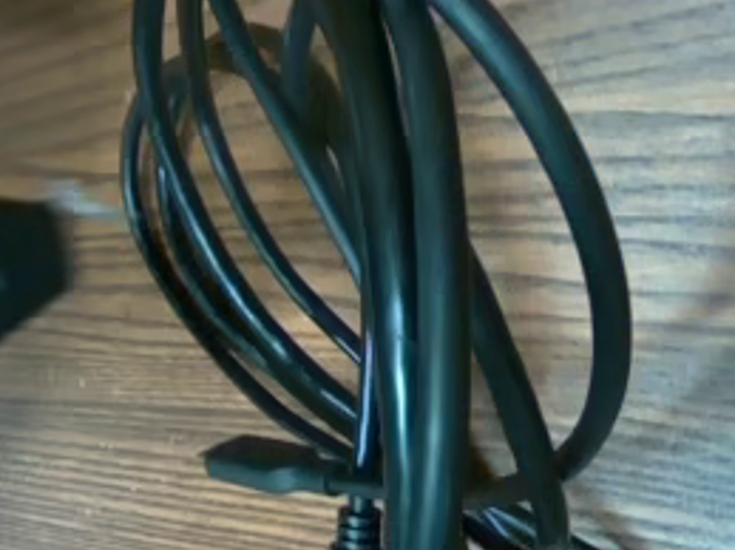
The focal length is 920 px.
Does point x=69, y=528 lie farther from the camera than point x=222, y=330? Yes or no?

Yes.

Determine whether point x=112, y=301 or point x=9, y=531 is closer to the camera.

Point x=112, y=301.

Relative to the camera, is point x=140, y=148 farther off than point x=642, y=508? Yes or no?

Yes.

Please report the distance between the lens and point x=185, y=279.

Around 0.244 m.

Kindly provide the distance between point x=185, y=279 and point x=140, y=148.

Around 0.037 m.

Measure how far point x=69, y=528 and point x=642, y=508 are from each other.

Around 0.185 m.

